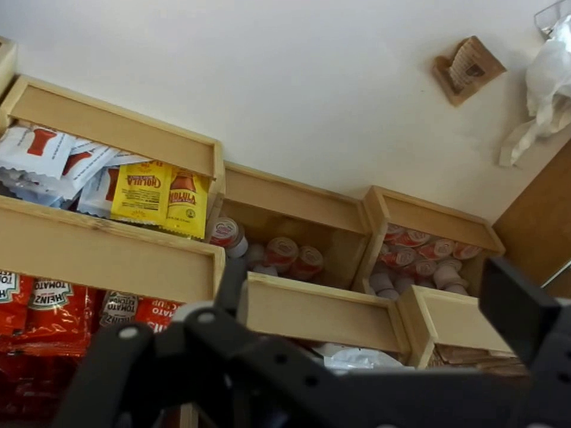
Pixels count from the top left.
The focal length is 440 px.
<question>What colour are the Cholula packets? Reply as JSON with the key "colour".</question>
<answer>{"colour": "yellow"}</answer>
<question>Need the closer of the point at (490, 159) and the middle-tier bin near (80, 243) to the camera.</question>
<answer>The middle-tier bin near (80, 243) is closest.</answer>
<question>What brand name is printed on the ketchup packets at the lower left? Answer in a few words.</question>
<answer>Heinz</answer>
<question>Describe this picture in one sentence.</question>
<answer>Wooden bins holding condiment packets and small round tubs stand against a pale surface, with a dark gripper in the foreground and some crumpled wrappers at the upper right.</answer>
